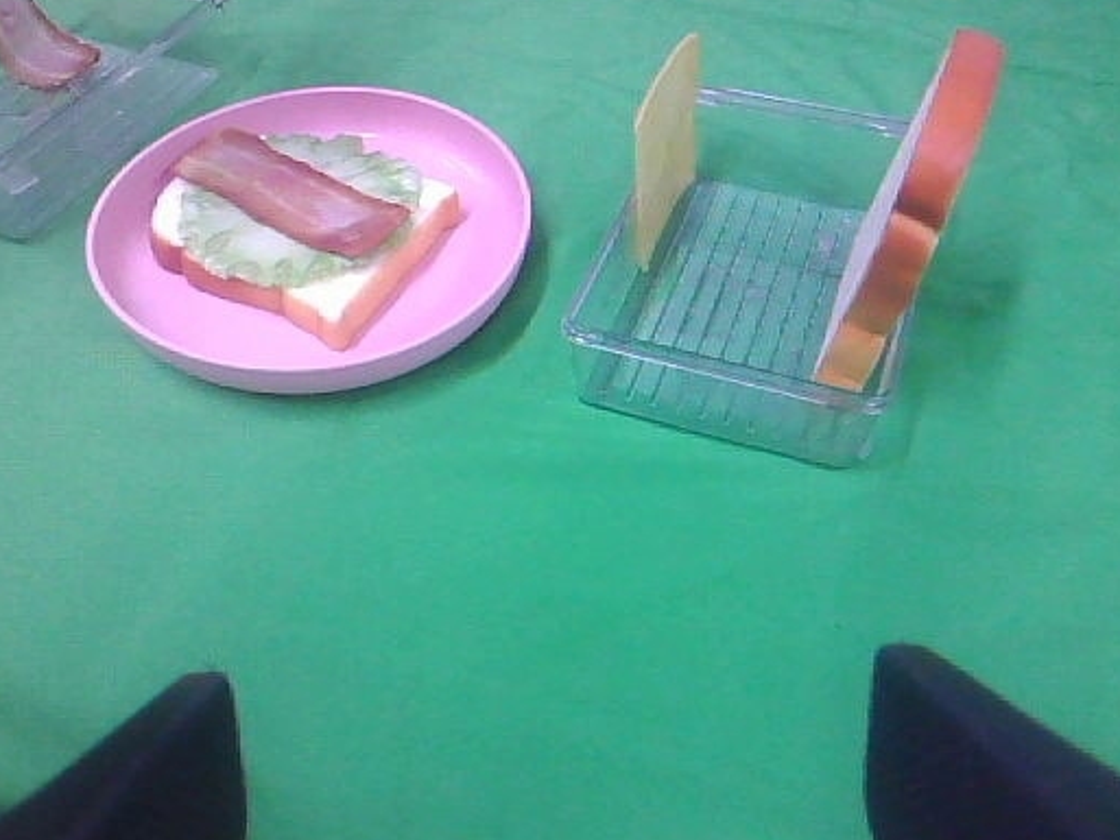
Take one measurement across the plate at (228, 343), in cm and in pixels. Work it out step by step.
Real span ≈ 20.4 cm
Edge pixels: (88, 240), (527, 240)
Span in the image = 527 − 88 = 439 px
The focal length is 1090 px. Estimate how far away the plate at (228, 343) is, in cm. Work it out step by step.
Depth = focal length × real span ÷ span in the image = 1090 × 20.4 ÷ 439 = 50.7 cm
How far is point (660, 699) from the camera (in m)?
0.386
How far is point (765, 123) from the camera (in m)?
0.588
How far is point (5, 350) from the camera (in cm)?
50.3
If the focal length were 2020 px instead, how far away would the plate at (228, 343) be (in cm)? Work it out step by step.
Depth = focal length × real span ÷ span in the image = 2020 × 20.4 ÷ 439 = 93.9 cm
